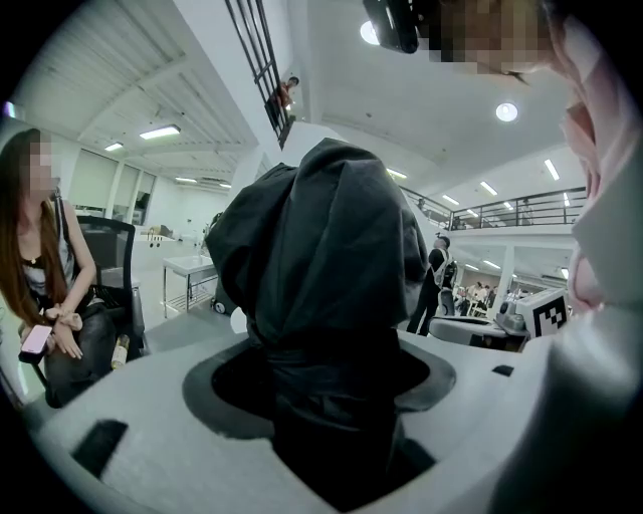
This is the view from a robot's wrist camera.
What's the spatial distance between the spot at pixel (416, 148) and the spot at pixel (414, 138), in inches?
My estimate is 16.7in.
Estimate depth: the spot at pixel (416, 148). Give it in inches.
About 165.8in from the camera.
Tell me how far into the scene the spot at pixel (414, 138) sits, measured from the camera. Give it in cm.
That's 389.1cm.
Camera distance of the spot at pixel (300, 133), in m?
3.236m.
